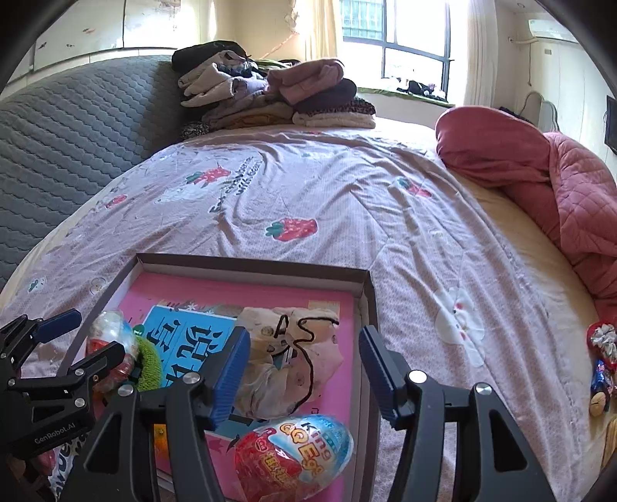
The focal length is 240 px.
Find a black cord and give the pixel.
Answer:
[310, 362]

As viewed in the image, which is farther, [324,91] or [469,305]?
[324,91]

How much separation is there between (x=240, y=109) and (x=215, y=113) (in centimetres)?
13.8

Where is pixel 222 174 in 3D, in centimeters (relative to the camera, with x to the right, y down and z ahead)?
(-18.9, -21.6, 48.2)

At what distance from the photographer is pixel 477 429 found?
45 millimetres

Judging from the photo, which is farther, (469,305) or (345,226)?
(345,226)

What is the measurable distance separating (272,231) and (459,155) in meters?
0.586

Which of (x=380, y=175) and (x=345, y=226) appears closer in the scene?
(x=345, y=226)

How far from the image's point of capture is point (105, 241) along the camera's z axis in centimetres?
32.9

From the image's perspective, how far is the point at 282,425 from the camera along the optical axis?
11.3cm

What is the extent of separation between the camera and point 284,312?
17.2cm

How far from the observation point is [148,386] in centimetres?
14.9

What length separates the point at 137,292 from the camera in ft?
0.818

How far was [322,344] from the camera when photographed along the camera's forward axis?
15.8 centimetres

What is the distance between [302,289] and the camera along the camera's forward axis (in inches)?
9.78

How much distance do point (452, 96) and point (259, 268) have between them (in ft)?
11.038

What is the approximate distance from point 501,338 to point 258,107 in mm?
1245

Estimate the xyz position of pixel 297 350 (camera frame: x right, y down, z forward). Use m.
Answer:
(-0.006, 0.054, 0.154)
